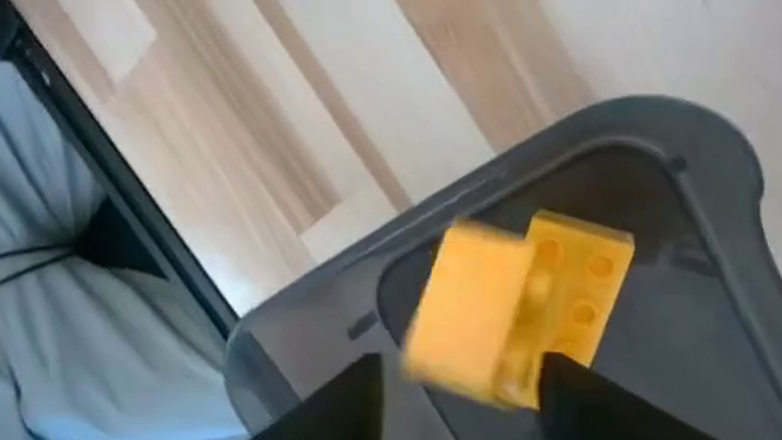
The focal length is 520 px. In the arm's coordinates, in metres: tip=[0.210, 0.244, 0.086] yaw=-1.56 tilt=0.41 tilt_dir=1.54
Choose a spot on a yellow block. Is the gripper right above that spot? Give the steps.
Yellow block: at (510, 310)
Where the gripper would land: (492, 335)
Offset right in the image ≈ 0.003 m
Offset up in the image ≈ 0.006 m
Image right, in the arm's axes = (cos(yaw), sin(yaw)) = (cos(-1.56), sin(-1.56)) = (0.011, -1.000)
Image up, in the arm's axes = (-sin(yaw), cos(yaw)) = (1.000, 0.011)
Move = offset right × image right + offset up × image up = 0.003 × (0.011, -1.000) + 0.006 × (1.000, 0.011) = (0.006, -0.003) m
Goal = tip + move = (0.210, 0.244) + (0.006, -0.003) = (0.216, 0.241) m
Distance to move = √(0.006² + (-0.003)²) = 0.007 m
Lined up (within 0.02 m)? 0.007 < 0.02, so yes
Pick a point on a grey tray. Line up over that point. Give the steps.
Grey tray: at (725, 206)
Where the gripper would land: (492, 335)
Offset right in the image ≈ 0.054 m
Offset up in the image ≈ 0.023 m
Image right, in the arm's axes = (cos(yaw), sin(yaw)) = (cos(-1.56), sin(-1.56)) = (0.011, -1.000)
Image up, in the arm's axes = (-sin(yaw), cos(yaw)) = (1.000, 0.011)
Move = offset right × image right + offset up × image up = 0.054 × (0.011, -1.000) + 0.023 × (1.000, 0.011) = (0.024, -0.054) m
Goal = tip + move = (0.210, 0.244) + (0.024, -0.054) = (0.234, 0.190) m
Distance to move = √(0.024² + (-0.054)²) = 0.059 m
Lined up to begin with (within 0.02 m)? 0.059 ≥ 0.02, so no
